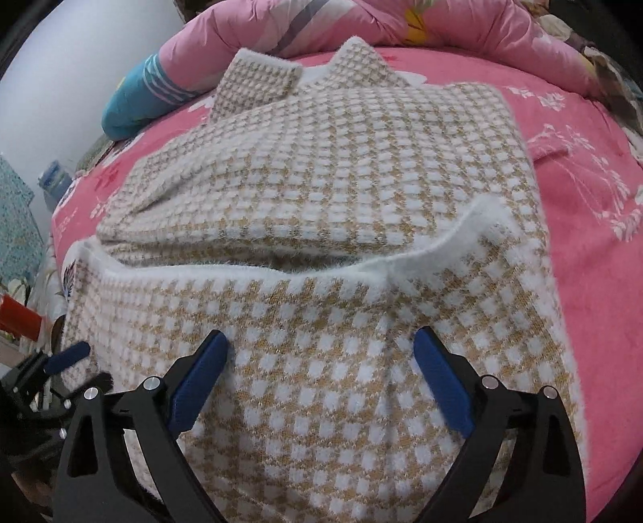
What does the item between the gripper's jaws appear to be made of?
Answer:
It appears to be made of a soft, fuzzy knitted fabric.
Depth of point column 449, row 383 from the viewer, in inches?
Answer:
around 2.8 in
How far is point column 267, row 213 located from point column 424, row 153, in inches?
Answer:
around 3.9 in
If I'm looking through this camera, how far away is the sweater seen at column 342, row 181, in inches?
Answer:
around 5.3 in
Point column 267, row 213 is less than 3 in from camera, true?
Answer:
no
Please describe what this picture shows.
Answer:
Two black gripper jaws with dark blue pads are positioned over a fuzzy tan and white checked garment lying on pink bedding, with a rolled pink and blue fabric behind it.
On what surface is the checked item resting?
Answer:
It is resting on what appears to be a bed covered with a pink sheet that has a white leaf pattern.
